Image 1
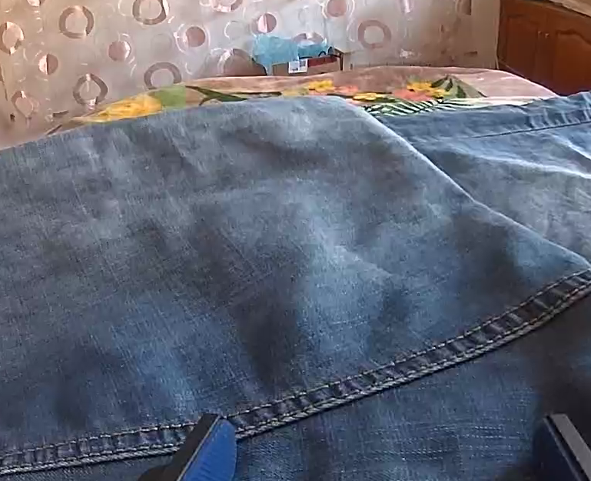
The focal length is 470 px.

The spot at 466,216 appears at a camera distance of 18.3 centimeters.
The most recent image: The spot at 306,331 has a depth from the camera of 14.1 centimeters.
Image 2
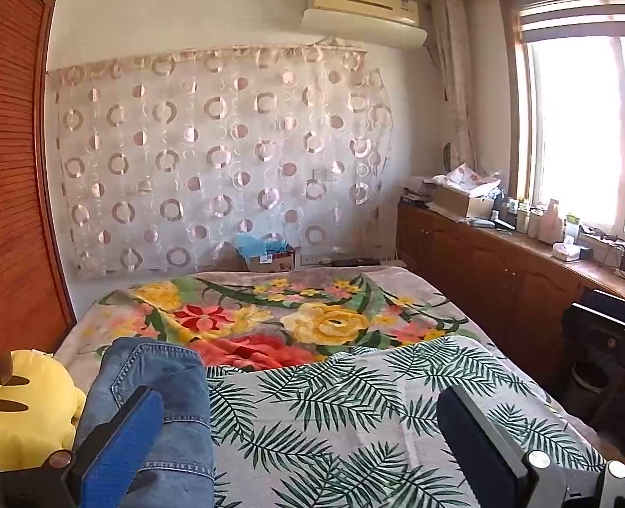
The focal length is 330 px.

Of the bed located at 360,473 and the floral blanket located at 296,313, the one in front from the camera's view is the bed.
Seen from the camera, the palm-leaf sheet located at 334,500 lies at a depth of 25.7 centimeters.
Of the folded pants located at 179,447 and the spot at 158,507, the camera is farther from the folded pants located at 179,447.
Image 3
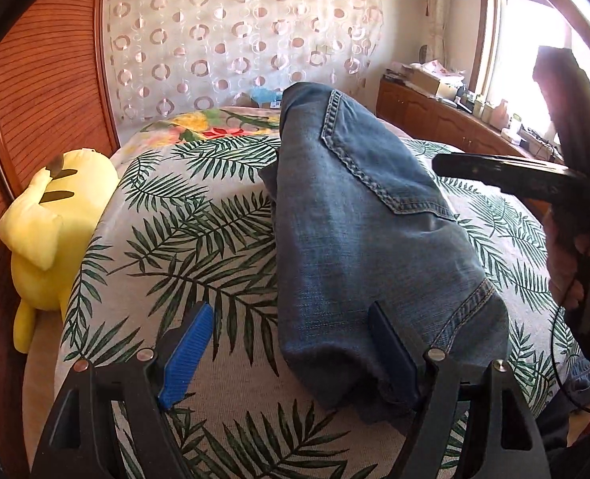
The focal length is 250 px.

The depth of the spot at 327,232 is 13.3 centimeters.
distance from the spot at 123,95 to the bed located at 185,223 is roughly 199.0 centimeters
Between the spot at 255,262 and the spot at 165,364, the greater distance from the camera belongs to the spot at 255,262.
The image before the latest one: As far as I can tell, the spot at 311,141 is 200.6 centimeters from the camera.
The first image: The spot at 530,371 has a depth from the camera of 11.7 centimeters.
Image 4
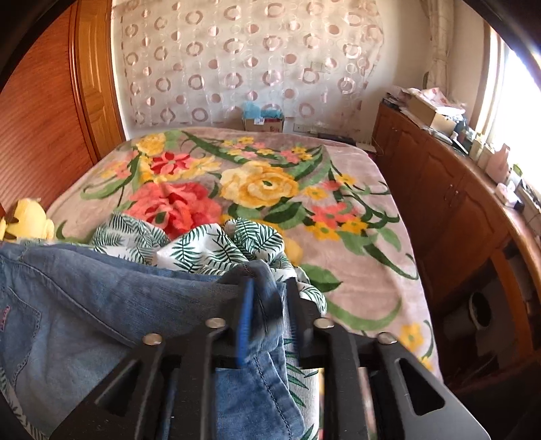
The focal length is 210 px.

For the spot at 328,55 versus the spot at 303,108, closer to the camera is the spot at 328,55.
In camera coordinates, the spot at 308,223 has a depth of 61.0 centimeters.
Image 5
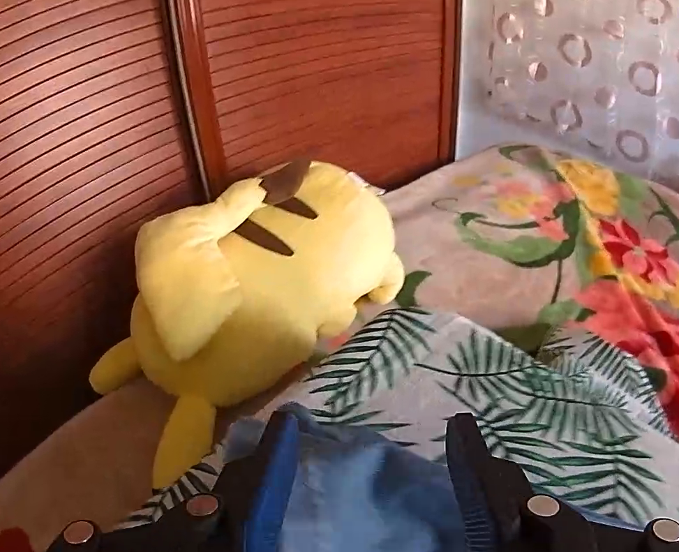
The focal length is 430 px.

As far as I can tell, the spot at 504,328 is 66.3 centimeters from the camera.
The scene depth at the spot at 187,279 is 49.6 centimeters.
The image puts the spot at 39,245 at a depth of 50.7 centimeters.
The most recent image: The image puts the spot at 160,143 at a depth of 58.9 centimeters.
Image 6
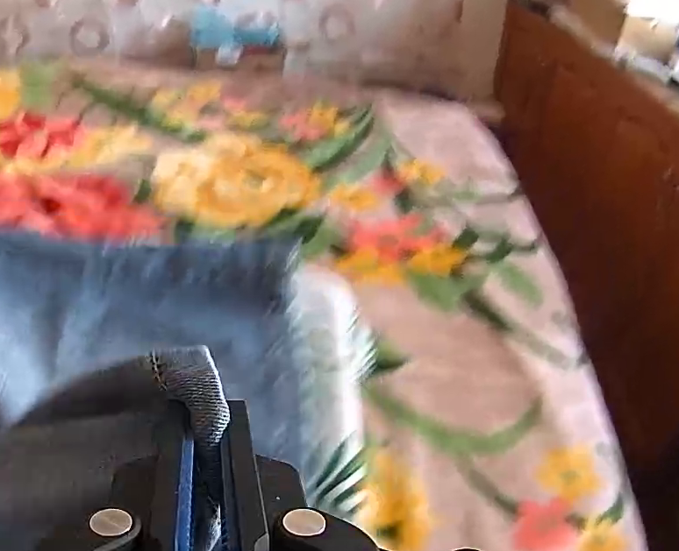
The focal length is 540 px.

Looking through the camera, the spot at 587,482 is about 51.5 centimeters away.
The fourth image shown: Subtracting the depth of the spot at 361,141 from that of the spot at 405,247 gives -107.3 centimeters.
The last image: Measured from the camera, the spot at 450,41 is 189.0 centimeters away.
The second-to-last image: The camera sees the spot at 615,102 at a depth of 145.4 centimeters.
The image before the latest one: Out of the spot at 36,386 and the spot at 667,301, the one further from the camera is the spot at 667,301.
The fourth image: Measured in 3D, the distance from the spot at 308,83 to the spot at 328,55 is 30.3 centimeters.
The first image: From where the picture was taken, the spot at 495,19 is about 187.4 centimeters away.
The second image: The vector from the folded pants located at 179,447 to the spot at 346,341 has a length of 78.0 centimeters.
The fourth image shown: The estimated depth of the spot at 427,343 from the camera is 34.2 centimeters.
